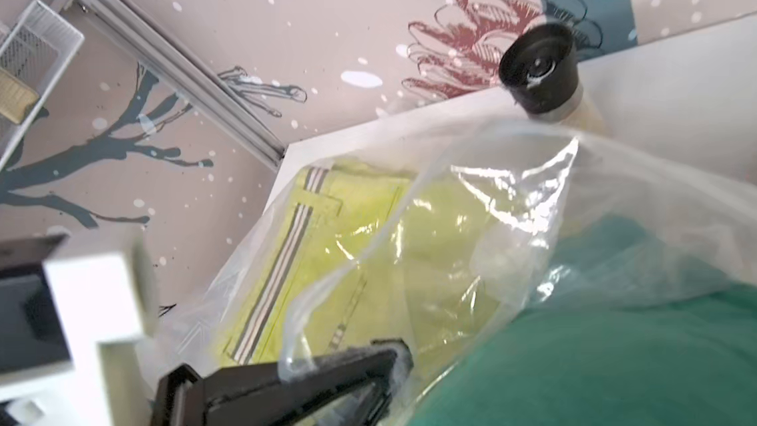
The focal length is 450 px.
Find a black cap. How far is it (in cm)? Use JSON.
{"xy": [537, 66], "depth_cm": 37.1}
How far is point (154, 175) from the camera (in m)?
0.716
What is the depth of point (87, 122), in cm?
64.3
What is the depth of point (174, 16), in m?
0.663
